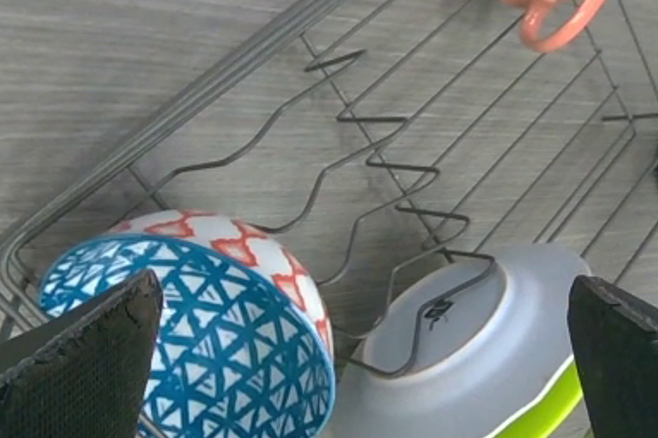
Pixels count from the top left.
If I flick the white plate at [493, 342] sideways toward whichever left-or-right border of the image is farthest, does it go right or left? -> left
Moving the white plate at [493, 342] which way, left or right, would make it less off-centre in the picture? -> left
